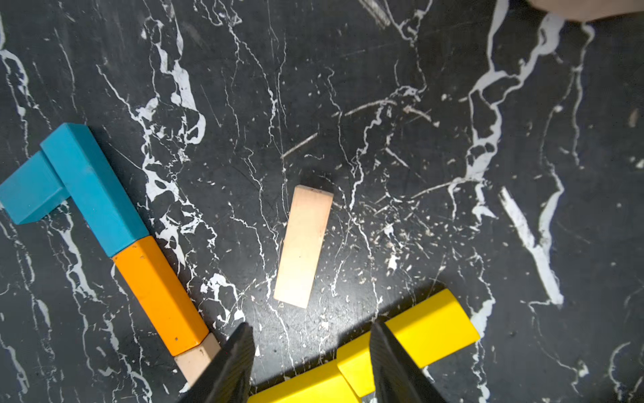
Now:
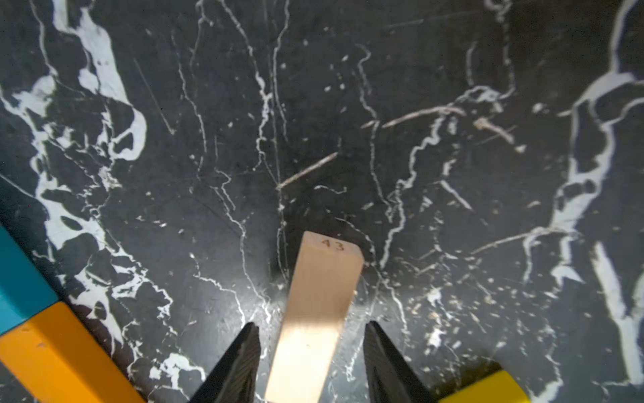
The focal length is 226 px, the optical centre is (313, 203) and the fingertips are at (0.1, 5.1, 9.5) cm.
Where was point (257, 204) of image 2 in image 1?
[269, 168]
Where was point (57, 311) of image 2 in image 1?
[149, 241]
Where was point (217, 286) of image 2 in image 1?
[244, 224]
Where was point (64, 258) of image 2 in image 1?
[154, 207]
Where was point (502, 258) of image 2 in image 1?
[434, 201]
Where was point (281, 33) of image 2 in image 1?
[282, 64]
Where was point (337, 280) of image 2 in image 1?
[316, 211]
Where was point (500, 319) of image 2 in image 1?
[439, 248]
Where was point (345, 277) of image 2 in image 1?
[322, 209]
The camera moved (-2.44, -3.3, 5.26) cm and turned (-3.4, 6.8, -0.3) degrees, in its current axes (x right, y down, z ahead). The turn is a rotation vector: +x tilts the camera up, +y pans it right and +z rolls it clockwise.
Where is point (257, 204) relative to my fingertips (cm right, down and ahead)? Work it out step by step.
In image 1: (269, 168)
Lens distortion: small, but non-square pixels can throw off triangulation
Estimated depth: about 10.0 cm
Right of the camera = (x - centre x) * depth / focal length = (257 - 313) * 10.0 / 226 = -2.5 cm
Down from the camera = (y - centre y) * depth / focal length = (204 - 203) * 10.0 / 226 = 0.0 cm
From the fingertips = (right, down, depth) - fingertips = (-2.5, 0.0, 10.0) - (0.1, 5.1, 9.5) = (-2.6, -5.1, 0.5) cm
Would the fingertips close on that exact spot? no
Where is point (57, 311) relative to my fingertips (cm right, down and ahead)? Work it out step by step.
In image 1: (149, 241)
Lens distortion: small
With the camera's turn undone = (149, 241) rotated by (3.4, -6.8, 0.3) degrees = (106, 229)
Disparity in y = 229 - 311 = -82 px
Pixels from centre = 229 - 203 = 26 px
Depth = (focal length * move down - pixels from centre * move ahead) / disparity = (226 * (-3.3) - 26 * 5.26) / (-82) = (-745.8 - 136.76) / (-82) = -882.56 / (-82) = 10.8 cm
Right of the camera: about -12.3 cm
Down from the camera: about 4.8 cm
From the fingertips = (right, down, depth) - fingertips = (-12.3, 4.8, 10.8) - (0.1, 5.1, 9.5) = (-12.4, -0.3, 1.3) cm
Would the fingertips close on that exact spot? no
